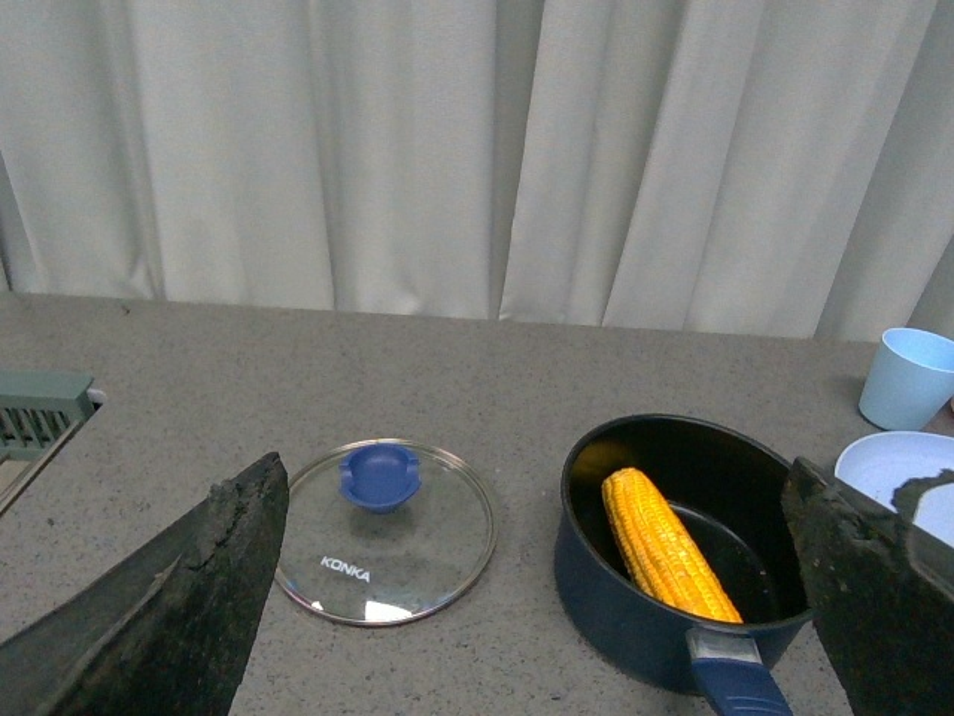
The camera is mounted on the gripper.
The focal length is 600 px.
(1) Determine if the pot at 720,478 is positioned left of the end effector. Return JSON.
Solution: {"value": false}
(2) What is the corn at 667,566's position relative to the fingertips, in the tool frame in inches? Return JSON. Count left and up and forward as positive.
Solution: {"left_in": -4.1, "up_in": -8.5, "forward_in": 6.7}
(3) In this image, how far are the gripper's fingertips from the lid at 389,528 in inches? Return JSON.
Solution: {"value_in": 14.3}
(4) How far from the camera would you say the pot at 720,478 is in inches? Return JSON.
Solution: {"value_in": 17.2}
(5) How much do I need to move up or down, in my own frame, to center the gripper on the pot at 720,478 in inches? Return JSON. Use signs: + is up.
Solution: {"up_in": -8.7}
